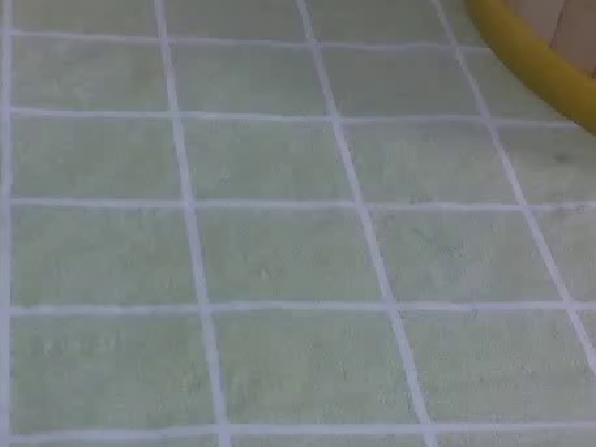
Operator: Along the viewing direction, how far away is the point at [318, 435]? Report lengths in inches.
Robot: around 10 in
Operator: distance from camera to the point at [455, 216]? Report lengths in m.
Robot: around 0.33 m
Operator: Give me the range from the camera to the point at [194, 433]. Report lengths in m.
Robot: around 0.26 m
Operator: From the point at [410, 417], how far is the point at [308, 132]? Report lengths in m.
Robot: around 0.11 m
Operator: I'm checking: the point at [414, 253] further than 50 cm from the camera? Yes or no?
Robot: no
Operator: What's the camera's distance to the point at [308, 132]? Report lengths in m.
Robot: around 0.35 m
